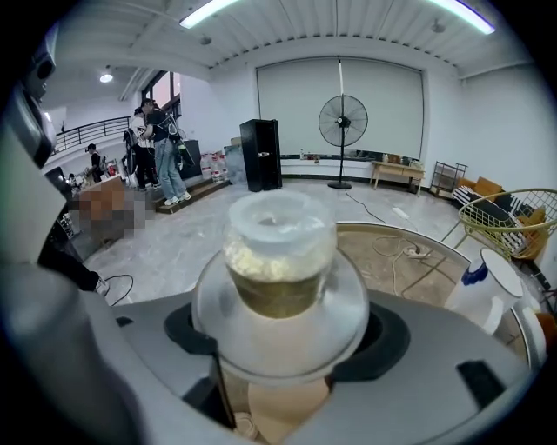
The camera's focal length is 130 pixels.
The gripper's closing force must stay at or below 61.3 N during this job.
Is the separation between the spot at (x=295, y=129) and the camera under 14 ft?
yep
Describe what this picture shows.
A gripper holds a clear cup-like container with something pale and brownish in it, in a bright white-walled room with people in the background on the left.
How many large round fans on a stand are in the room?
One
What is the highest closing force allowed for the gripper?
61.3 N
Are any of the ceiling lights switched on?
Yes, some of the ceiling lights are on.
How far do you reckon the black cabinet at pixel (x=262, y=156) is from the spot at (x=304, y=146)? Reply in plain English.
roughly 4.2 ft
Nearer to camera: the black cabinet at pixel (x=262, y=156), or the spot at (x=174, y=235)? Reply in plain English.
The spot at (x=174, y=235), by the look of it.
